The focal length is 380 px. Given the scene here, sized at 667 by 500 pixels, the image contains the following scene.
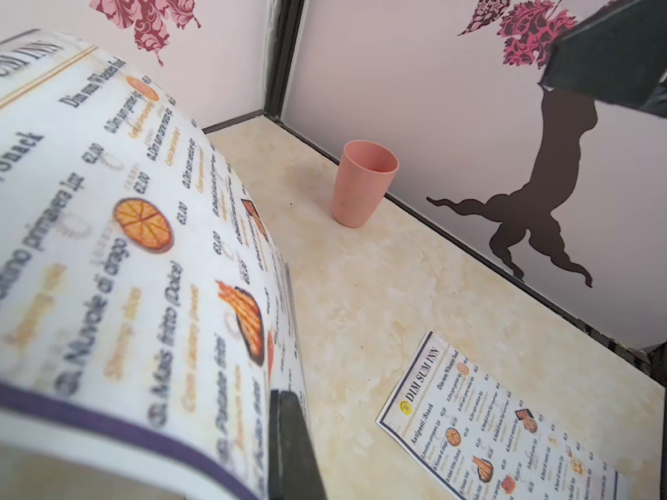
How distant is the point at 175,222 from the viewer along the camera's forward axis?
0.09 metres

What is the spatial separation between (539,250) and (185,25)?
2.132ft

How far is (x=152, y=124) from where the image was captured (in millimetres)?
111

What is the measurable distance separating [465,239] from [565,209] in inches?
5.91

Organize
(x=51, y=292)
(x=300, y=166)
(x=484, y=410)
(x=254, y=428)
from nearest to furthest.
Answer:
(x=51, y=292) < (x=254, y=428) < (x=484, y=410) < (x=300, y=166)

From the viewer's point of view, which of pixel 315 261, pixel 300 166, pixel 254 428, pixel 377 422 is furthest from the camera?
pixel 300 166

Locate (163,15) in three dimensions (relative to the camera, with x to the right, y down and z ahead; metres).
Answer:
(-0.256, -0.334, 0.502)

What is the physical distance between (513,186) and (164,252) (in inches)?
25.18

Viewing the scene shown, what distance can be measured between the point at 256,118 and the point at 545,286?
56.5 centimetres

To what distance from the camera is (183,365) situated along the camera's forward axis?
6.3 cm

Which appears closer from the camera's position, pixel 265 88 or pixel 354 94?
pixel 354 94

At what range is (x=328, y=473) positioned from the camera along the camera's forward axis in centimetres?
35.4

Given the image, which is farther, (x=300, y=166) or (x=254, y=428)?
(x=300, y=166)

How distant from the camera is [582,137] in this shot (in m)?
0.56

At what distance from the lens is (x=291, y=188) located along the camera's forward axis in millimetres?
606

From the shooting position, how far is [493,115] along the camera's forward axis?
1.963ft

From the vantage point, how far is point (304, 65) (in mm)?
725

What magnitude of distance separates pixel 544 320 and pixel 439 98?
0.34m

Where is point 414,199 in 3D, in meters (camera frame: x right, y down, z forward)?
(0.142, -0.091, 0.731)

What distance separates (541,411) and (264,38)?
691mm

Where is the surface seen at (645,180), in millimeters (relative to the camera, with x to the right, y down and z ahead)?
(379, -86, 548)

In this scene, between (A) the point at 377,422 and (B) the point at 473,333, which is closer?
(A) the point at 377,422

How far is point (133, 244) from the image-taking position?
70 millimetres
